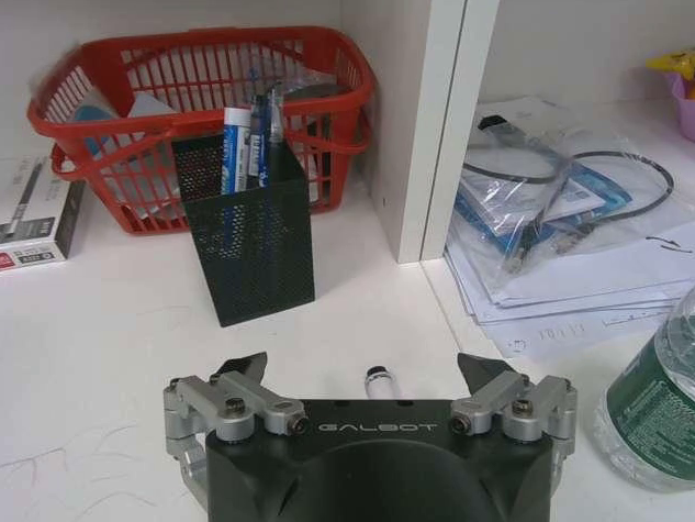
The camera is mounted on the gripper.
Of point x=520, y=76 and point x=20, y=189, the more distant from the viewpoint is point x=520, y=76.
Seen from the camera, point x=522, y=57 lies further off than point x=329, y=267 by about 15.4 centimetres.
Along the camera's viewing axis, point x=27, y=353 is 28.3 centimetres out.
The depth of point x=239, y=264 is 26.7 centimetres.
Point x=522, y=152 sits 38.4 centimetres from the camera.
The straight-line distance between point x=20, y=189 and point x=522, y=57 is 53.8 centimetres.
